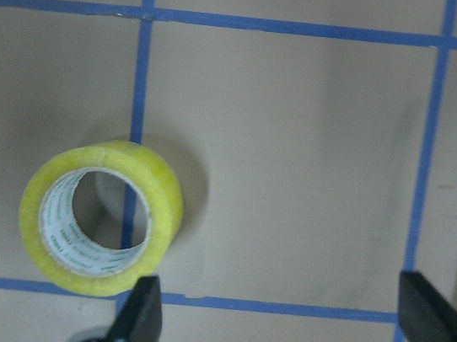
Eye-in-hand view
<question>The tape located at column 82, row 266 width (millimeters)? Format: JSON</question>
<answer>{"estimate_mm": 118}</answer>
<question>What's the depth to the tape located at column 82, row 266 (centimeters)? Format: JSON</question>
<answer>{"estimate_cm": 29.7}</answer>
